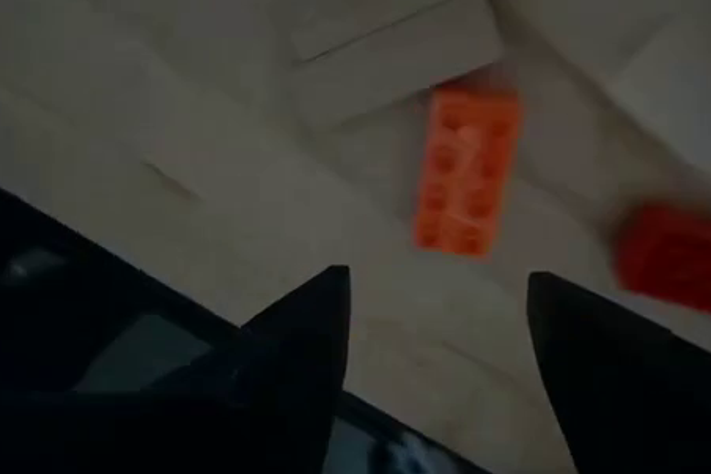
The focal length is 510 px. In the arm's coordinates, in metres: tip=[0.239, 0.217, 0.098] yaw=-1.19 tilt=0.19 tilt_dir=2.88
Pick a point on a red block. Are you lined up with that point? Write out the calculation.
Red block: at (697, 260)
Where the gripper would land: (453, 137)
Gap right in the picture ≈ 0.095 m
Gap up in the picture ≈ -0.046 m
Picture right, in the arm's axes = (cos(yaw), sin(yaw)) = (cos(-1.19), sin(-1.19)) = (0.372, -0.928)
Picture up, in the arm's axes = (-sin(yaw), cos(yaw)) = (0.928, 0.372)
Move = gap right × picture right + gap up × picture up = 0.095 × (0.372, -0.928) + (-0.046) × (0.928, 0.372) = (-0.007, -0.105) m
Goal = tip + move = (0.239, 0.217) + (-0.007, -0.105) = (0.232, 0.112) m
Length of the move = √((-0.007)² + (-0.105)²) = 0.105 m
Lined up (within 0.02 m)? 0.105 ≥ 0.02, so no
